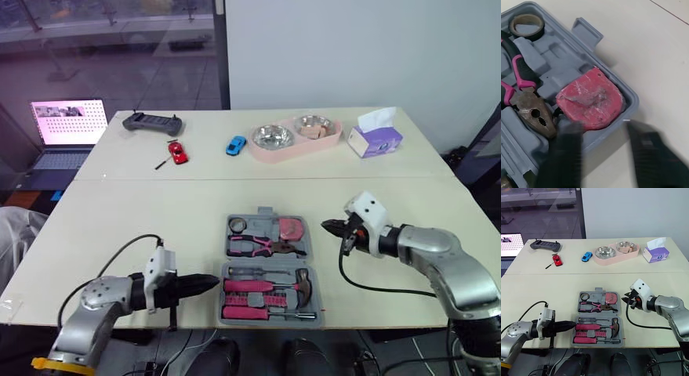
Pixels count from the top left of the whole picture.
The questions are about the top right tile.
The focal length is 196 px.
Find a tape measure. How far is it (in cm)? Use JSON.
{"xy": [590, 102], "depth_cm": 18.7}
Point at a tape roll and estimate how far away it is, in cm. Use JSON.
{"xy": [527, 24], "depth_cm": 24.5}
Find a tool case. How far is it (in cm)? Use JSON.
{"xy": [562, 55], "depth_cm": 22.6}
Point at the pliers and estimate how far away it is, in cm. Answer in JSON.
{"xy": [531, 107], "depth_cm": 18.9}
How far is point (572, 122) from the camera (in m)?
0.184
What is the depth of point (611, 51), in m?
0.233
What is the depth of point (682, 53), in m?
0.235
